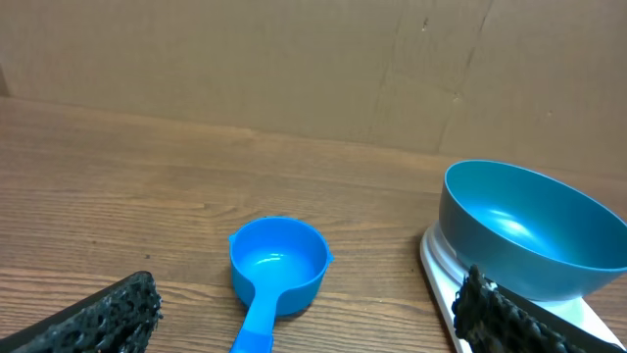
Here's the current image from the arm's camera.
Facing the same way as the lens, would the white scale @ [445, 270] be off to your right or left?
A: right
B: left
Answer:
A
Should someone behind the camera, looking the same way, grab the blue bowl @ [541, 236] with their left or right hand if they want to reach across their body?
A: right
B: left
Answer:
B
